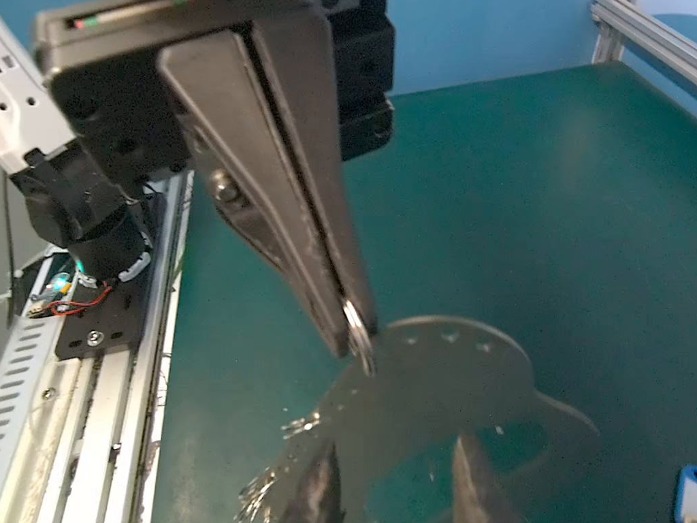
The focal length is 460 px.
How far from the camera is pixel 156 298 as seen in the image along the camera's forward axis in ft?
1.603

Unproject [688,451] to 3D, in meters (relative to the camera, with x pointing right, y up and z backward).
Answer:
(0.260, -0.133, -0.346)

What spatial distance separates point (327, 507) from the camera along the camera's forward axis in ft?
0.286

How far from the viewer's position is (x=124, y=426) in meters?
0.410

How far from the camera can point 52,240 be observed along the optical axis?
1.402 feet

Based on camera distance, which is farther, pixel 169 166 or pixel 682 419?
pixel 682 419

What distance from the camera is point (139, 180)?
0.478 feet

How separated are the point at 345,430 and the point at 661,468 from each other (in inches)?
13.08

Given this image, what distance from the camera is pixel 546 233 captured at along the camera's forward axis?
1.634ft

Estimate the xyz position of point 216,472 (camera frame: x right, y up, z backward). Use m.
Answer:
(-0.097, -0.145, -0.377)

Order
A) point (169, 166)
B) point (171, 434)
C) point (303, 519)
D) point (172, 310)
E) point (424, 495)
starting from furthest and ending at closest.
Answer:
point (172, 310), point (171, 434), point (424, 495), point (169, 166), point (303, 519)

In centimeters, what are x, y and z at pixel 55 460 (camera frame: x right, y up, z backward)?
(-22.2, -13.9, -39.4)

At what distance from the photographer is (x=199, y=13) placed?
0.391 ft

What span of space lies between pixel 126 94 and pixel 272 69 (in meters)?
0.039

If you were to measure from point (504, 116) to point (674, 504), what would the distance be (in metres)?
0.491

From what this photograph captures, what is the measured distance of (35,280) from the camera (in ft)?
1.671

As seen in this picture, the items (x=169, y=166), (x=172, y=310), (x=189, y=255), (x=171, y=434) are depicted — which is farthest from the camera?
(x=189, y=255)

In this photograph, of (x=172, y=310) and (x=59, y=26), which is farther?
(x=172, y=310)

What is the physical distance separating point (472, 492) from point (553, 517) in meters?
0.309

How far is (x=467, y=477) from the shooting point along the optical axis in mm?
83

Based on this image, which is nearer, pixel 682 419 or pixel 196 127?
pixel 196 127

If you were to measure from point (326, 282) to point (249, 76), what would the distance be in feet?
0.173

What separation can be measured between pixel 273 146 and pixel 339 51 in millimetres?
44
